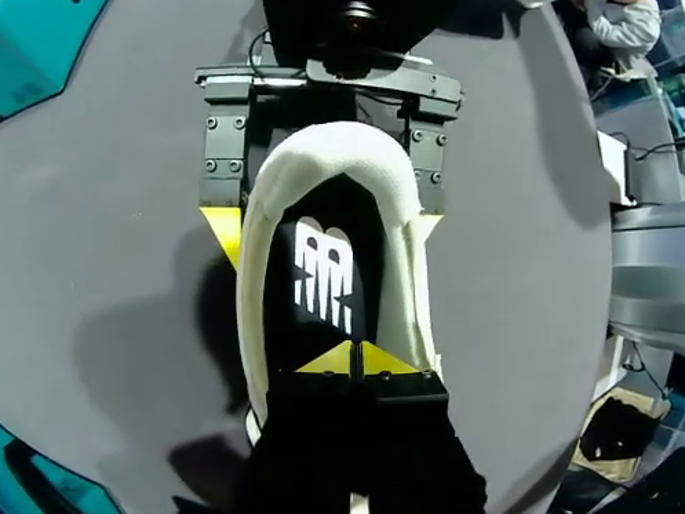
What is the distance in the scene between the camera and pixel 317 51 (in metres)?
0.103

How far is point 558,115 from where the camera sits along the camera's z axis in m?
0.231

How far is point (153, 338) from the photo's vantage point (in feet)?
0.559

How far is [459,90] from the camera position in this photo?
0.120 meters

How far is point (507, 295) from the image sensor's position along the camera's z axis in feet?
0.718

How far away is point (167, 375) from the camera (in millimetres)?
173

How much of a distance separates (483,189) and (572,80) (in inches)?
10.07

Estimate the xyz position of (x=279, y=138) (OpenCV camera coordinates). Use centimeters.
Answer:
(-4.4, -7.9, 18.3)

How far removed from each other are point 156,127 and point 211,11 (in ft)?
0.387

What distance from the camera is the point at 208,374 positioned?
178 millimetres

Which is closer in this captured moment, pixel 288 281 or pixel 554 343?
pixel 288 281

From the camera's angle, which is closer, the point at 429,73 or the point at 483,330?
the point at 429,73

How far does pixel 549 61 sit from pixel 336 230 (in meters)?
0.352

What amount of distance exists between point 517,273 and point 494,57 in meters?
0.219

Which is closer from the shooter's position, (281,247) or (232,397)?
(281,247)

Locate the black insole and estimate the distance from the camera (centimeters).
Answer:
(331, 281), 14.3 centimeters

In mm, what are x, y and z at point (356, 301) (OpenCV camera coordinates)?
(7, 22, 143)

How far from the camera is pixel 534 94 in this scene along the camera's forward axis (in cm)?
22.4
